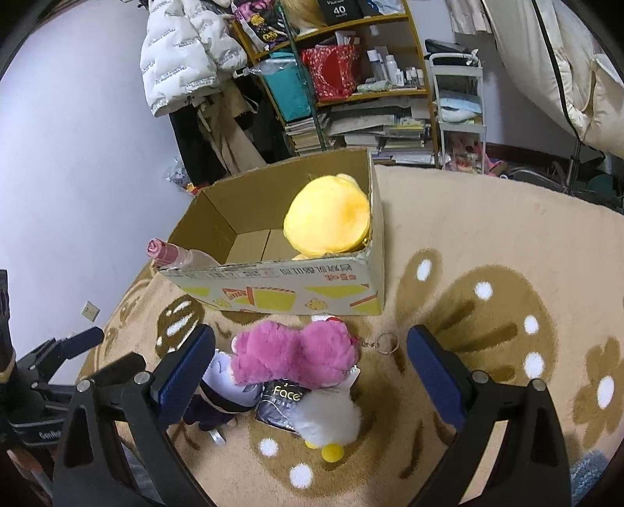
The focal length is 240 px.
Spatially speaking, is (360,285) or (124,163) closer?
(360,285)

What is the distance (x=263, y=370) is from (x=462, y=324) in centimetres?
19.1

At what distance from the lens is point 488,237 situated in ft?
0.791

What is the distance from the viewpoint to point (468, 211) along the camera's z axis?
277 millimetres

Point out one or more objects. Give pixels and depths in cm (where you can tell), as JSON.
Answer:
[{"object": "lilac doll", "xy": [224, 386], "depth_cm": 19.2}, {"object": "box", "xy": [281, 291], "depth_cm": 22.2}, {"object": "small metal key ring", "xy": [384, 343]}, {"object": "pink plush", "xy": [293, 357], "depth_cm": 18.7}, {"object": "white plush", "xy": [330, 417], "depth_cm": 15.2}]

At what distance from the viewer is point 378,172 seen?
0.403 meters

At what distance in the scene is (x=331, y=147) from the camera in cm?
101.2

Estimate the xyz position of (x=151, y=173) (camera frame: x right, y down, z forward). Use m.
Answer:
(-0.844, -0.452, 1.016)

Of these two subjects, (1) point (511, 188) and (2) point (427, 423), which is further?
(1) point (511, 188)

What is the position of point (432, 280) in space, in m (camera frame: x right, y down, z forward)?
(0.132, 0.024, 0.238)

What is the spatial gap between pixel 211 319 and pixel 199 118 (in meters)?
1.005

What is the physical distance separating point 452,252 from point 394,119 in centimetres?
85.5

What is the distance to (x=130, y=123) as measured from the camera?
830 millimetres

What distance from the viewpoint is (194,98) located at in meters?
0.759

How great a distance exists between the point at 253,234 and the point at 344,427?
309mm

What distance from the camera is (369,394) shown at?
19.1 centimetres

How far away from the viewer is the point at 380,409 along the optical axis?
0.178m

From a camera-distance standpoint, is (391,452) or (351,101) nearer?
(391,452)
